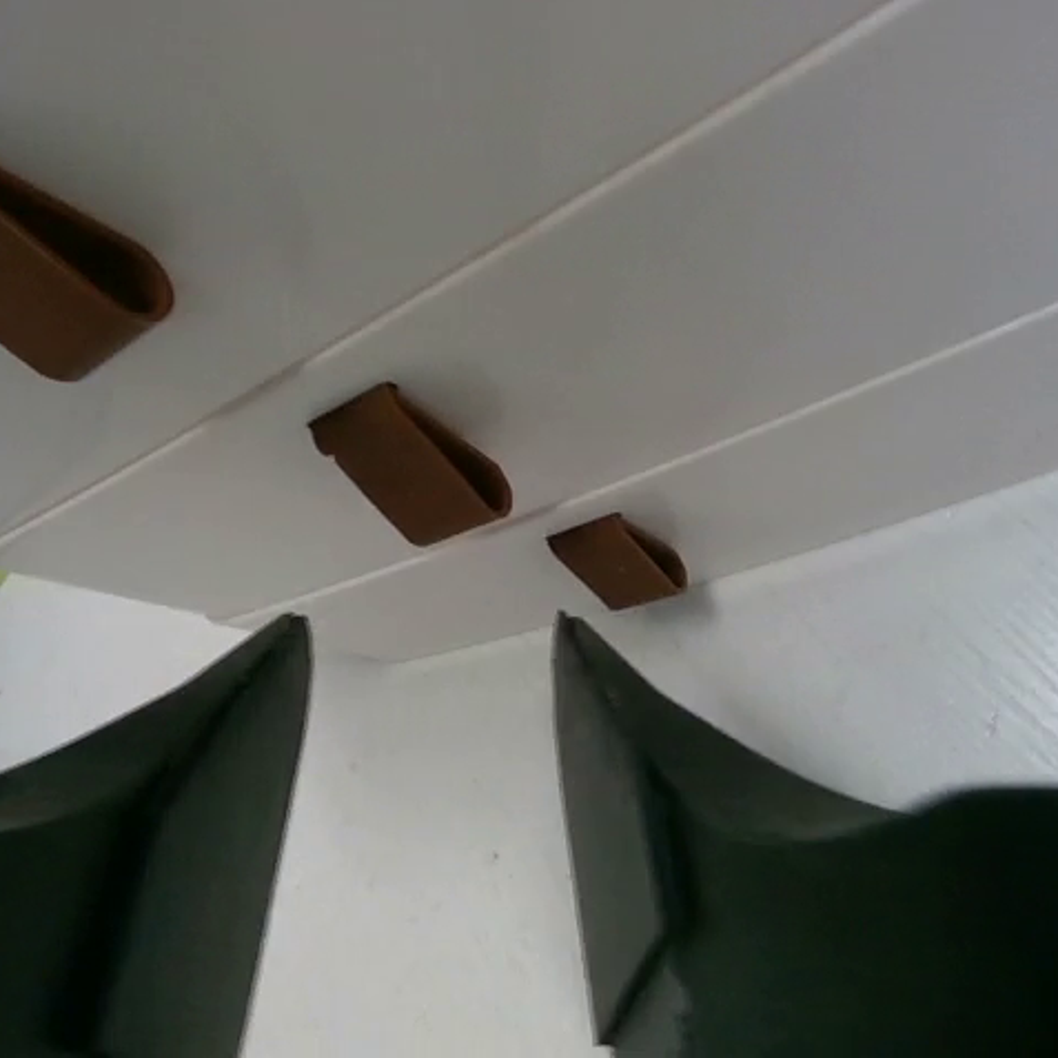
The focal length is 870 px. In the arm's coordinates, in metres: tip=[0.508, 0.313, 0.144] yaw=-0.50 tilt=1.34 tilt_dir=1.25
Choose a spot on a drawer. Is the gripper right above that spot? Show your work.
Drawer: pixel (307, 149)
Where the gripper would land: (705, 734)
Error right in the image ≈ 0.029 m (as if seen from straight overhead; perspective puts the point's pixel left of the landing spot)
Error up in the image ≈ 0.040 m
Image right, in the arm's axes = (cos(yaw), sin(yaw)) = (cos(-0.50), sin(-0.50)) = (0.878, -0.479)
Image up, in the arm's axes = (-sin(yaw), cos(yaw)) = (0.479, 0.878)
Move = error right · image right + error up · image up = 0.029 · (0.878, -0.479) + 0.040 · (0.479, 0.878) = (0.045, 0.021) m
New position = tip + move = (0.508, 0.313) + (0.045, 0.021) = (0.553, 0.334) m
Length of the move = √(0.045² + 0.021²) = 0.050 m
Lined up (within 0.02 m)? 0.050 ≥ 0.02, so no
